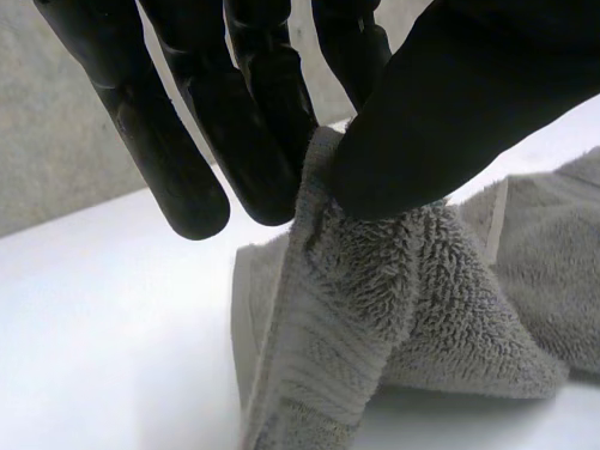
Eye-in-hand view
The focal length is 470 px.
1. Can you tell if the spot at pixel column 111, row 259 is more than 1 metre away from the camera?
No
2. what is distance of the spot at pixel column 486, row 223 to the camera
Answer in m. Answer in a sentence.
It's 0.353 metres away.
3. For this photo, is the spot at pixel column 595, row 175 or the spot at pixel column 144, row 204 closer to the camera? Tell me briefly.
the spot at pixel column 595, row 175
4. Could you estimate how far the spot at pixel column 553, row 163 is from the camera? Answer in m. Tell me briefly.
Close to 0.469 metres.
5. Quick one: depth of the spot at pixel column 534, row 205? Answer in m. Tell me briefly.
Estimated at 0.366 metres.
